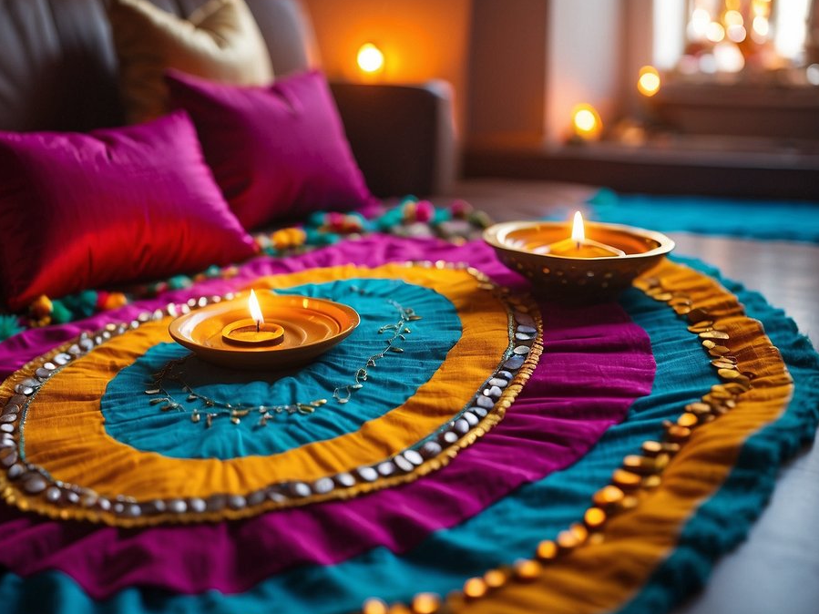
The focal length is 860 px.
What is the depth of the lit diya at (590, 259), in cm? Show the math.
Edge pixels: (484, 230), (644, 272)
Actual span ≈ 23.1 cm
Span in pixels = √((644 − 484)² + (272 − 230)²) = 165 px
Depth = focal length × actual span ÷ span in pixels = 860 × 23.1 ÷ 165 = 120.4 cm
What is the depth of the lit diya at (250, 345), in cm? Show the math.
Edge pixels: (169, 324), (359, 324)
Actual span ≈ 22.9 cm
Span in pixels = 359 − 169 = 190 px
Depth = focal length × actual span ÷ span in pixels = 860 × 22.9 ÷ 190 = 103.7 cm
